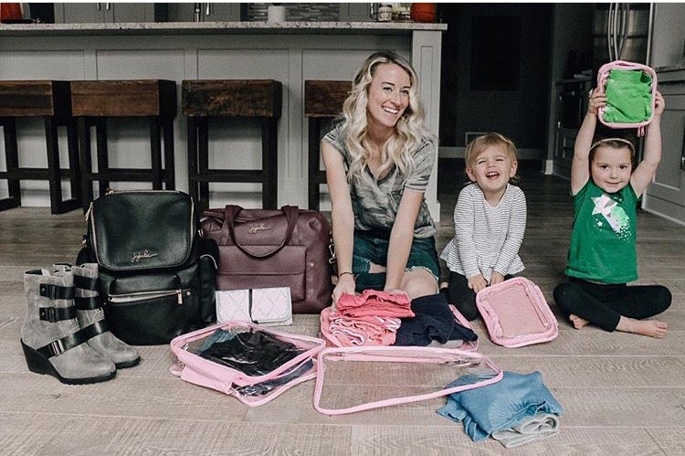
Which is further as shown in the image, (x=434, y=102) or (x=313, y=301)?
(x=434, y=102)

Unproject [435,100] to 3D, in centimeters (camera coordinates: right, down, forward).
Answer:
(51, -70, 370)

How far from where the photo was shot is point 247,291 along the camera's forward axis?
202 cm

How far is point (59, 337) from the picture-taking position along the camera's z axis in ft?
5.34

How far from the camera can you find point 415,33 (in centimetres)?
370

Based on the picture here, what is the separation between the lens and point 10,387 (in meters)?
1.57

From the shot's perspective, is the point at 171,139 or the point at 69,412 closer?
the point at 69,412

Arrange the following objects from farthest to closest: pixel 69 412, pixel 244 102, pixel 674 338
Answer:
pixel 244 102 > pixel 674 338 > pixel 69 412

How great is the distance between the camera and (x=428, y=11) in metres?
3.76

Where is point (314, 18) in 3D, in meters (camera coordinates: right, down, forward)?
(-0.26, -1.92, 6.23)

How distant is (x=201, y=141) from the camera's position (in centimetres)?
400

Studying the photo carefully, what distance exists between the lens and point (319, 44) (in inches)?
159

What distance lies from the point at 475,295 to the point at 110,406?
3.79 feet

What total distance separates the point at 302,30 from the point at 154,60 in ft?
3.18

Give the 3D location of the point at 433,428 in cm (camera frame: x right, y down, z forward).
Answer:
(18, 41, 138)

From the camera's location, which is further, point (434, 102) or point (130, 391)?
point (434, 102)

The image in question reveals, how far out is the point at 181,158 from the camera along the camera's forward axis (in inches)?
168

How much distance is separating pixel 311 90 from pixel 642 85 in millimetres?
1949

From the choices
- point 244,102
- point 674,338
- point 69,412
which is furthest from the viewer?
point 244,102

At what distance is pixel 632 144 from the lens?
2.15 metres

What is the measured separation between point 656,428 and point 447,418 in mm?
420

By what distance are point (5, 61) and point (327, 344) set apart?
3.48m

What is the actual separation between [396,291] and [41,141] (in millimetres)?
3182
